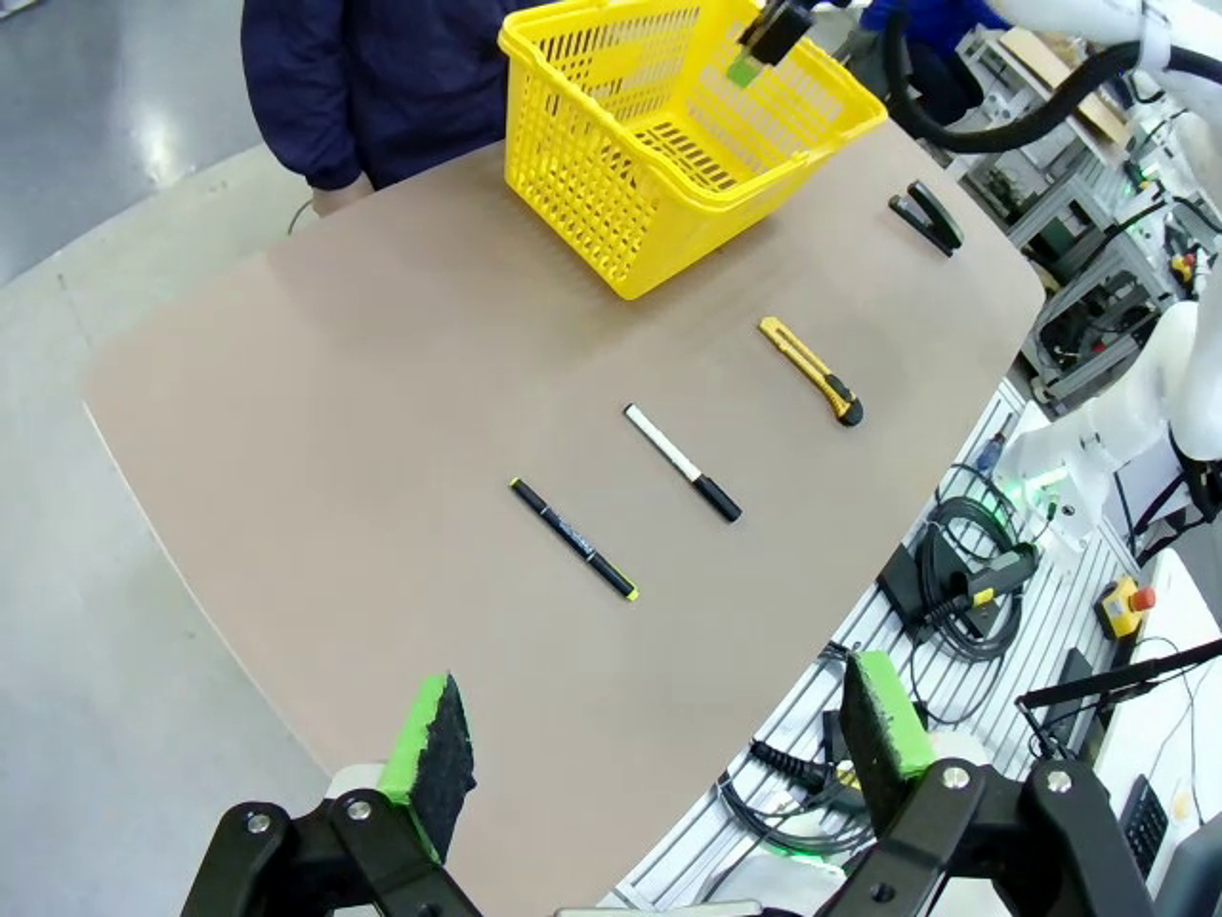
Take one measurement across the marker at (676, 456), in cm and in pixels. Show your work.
Physical size ≈ 13.5 cm
Edge pixels: (627, 407), (736, 517)
Size in pixels = √((736 - 627)² + (517 - 407)²) = 155 px
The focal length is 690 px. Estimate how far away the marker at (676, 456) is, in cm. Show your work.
Depth = focal length · physical size / size in pixels = 690 · 13.5 / 155 = 60.1 cm
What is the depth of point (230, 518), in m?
0.463
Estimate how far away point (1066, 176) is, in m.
1.711
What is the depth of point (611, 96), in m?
0.685
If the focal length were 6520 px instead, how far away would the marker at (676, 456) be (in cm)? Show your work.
Depth = focal length · physical size / size in pixels = 6520 · 13.5 / 155 = 567.9 cm
